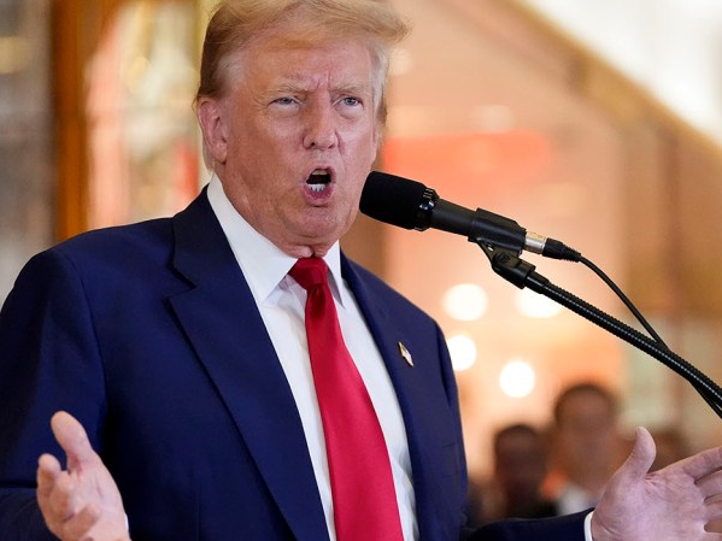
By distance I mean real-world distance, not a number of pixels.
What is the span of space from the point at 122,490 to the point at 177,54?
7461mm

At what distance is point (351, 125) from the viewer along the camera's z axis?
13.4ft

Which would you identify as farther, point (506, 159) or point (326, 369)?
point (506, 159)

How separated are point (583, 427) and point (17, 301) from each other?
20.5ft

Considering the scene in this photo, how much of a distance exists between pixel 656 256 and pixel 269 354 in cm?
825

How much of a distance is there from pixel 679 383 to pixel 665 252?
62 centimetres

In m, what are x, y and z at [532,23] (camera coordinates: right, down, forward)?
(0.67, -0.96, 12.04)

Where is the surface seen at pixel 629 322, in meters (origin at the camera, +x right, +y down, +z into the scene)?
(0.97, 0.19, 11.15)

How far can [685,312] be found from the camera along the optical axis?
12.0m

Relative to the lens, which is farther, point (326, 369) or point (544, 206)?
point (544, 206)

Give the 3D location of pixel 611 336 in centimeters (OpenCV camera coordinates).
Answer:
(95, 25, 1175)

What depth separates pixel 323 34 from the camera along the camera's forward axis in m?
4.11

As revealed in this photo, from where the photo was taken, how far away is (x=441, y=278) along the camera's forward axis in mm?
11810

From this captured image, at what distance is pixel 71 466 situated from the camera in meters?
3.01

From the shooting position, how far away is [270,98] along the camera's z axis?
4075mm

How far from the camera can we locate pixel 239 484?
3.66 meters

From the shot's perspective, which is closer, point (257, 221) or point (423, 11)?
point (257, 221)

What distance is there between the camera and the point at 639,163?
39.7 feet

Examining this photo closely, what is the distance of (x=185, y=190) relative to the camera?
10960 mm

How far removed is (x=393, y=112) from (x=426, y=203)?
8175 millimetres

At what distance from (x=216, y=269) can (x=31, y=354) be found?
1.40 ft
